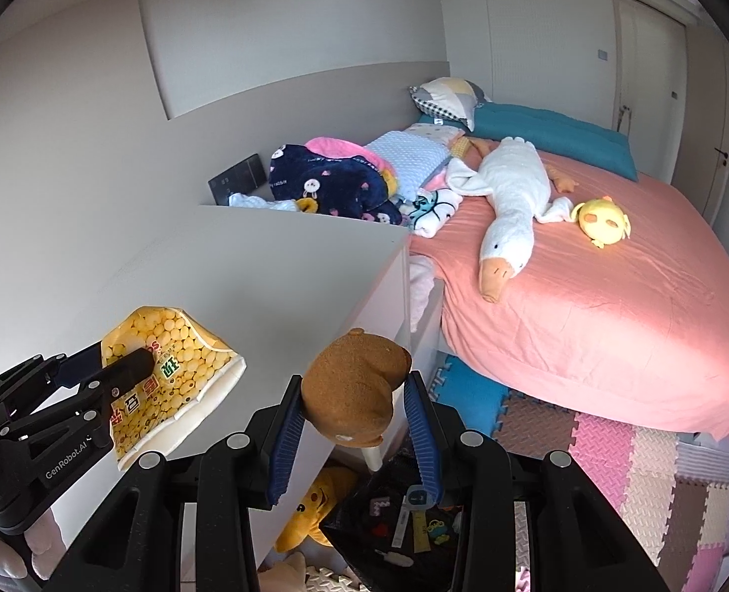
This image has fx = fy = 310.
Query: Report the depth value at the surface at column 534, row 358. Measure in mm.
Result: 788
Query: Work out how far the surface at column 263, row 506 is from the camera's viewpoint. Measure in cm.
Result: 6.0
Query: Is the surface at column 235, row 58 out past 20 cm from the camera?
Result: yes
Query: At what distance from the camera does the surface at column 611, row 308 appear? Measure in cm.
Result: 61.9
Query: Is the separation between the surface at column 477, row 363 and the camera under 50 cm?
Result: no
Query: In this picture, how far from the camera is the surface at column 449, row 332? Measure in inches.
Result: 35.0
